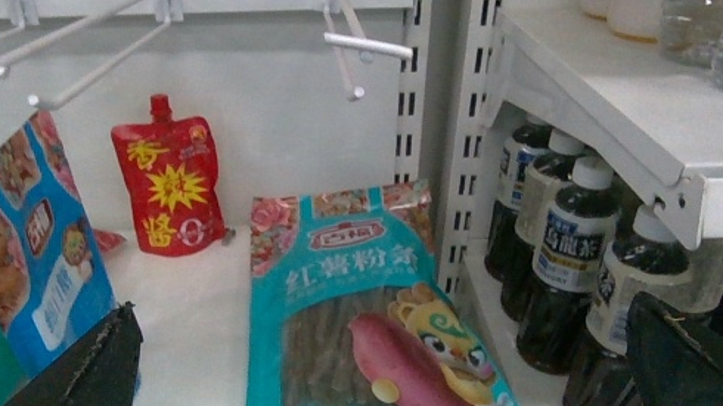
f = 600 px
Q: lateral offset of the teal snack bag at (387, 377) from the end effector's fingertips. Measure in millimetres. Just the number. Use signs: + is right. 37
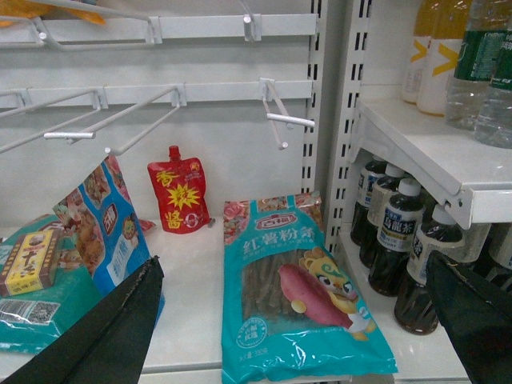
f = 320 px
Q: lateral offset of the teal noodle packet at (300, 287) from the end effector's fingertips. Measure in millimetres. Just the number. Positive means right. 45
